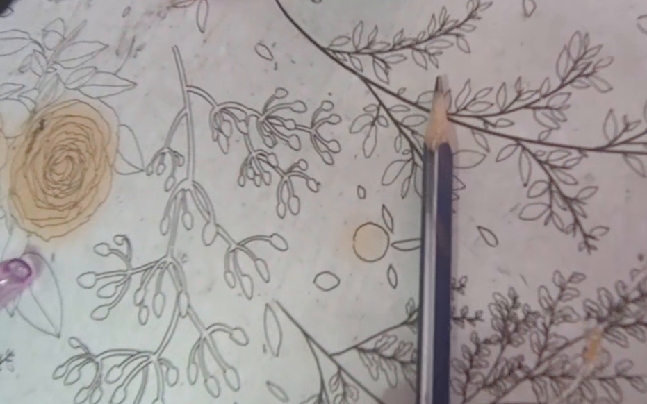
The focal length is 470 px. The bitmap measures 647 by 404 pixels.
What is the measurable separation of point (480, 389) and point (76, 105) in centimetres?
13.6

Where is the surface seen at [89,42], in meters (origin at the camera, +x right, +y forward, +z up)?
(-0.069, 0.158, 0.045)

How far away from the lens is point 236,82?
0.443 ft

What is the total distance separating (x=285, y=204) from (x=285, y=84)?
0.031m

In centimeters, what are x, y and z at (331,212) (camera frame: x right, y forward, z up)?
(0.3, 11.7, -0.2)

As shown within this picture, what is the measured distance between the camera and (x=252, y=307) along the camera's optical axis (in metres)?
0.120

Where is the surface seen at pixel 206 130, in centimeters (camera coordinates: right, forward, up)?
(-3.0, 13.6, 1.8)

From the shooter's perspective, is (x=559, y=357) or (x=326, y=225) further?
(x=326, y=225)

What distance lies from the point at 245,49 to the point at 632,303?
0.375ft

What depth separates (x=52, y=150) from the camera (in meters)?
0.154

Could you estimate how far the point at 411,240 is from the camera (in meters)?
0.108

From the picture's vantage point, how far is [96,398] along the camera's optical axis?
132 millimetres

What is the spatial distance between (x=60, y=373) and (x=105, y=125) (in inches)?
2.51

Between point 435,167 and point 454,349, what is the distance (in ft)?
0.126

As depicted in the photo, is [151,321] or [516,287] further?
[151,321]

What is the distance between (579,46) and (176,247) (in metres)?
0.112

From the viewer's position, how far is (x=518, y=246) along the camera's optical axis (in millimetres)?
99

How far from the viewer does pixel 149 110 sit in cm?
14.4

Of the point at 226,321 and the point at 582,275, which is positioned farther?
the point at 226,321

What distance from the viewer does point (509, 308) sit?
97 mm

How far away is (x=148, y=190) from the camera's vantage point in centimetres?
13.9
